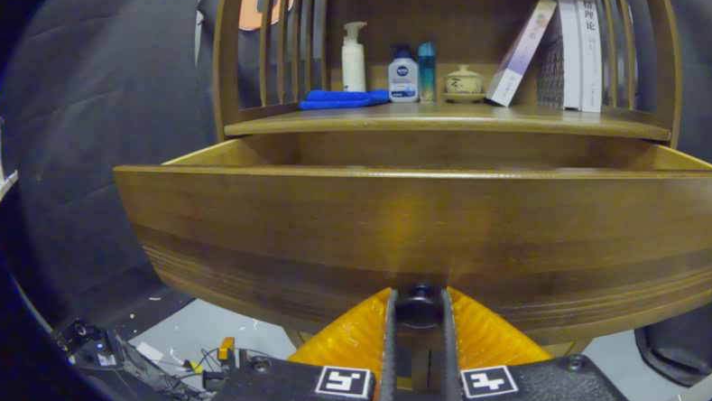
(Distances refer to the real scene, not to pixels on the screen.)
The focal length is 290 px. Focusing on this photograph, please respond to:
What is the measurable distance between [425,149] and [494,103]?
0.578ft

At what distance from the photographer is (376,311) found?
12.9 cm

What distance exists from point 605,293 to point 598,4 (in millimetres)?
490

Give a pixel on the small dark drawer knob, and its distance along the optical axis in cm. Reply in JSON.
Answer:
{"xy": [420, 304], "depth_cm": 13.4}

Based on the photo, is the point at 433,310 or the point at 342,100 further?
the point at 342,100

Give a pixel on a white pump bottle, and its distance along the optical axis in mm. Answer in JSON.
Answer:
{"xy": [353, 58], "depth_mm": 499}

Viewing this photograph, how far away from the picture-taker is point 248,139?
35.5 centimetres

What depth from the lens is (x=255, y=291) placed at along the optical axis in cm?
19.3

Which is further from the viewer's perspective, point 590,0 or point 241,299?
point 590,0

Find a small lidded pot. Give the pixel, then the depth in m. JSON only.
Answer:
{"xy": [464, 83], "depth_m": 0.458}

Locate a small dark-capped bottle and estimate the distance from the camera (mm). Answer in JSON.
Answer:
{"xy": [402, 75], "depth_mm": 524}

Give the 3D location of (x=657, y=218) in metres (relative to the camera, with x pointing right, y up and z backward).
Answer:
(0.164, -0.018, -0.094)

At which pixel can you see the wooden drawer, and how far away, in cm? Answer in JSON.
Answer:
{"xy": [443, 225], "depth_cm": 13.2}

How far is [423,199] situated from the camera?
0.425ft

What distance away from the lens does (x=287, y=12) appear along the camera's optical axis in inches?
15.68

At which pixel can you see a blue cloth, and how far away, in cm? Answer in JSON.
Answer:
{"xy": [340, 99], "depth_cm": 48.1}

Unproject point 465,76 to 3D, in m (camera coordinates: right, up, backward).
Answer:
(0.187, 0.255, -0.448)

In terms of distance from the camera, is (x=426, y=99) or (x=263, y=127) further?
(x=426, y=99)

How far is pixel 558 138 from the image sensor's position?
0.296 meters

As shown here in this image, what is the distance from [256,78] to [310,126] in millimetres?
866

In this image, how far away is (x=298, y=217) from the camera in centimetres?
15.4

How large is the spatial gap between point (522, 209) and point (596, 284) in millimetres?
84

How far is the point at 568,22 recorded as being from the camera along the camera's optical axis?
27.4cm
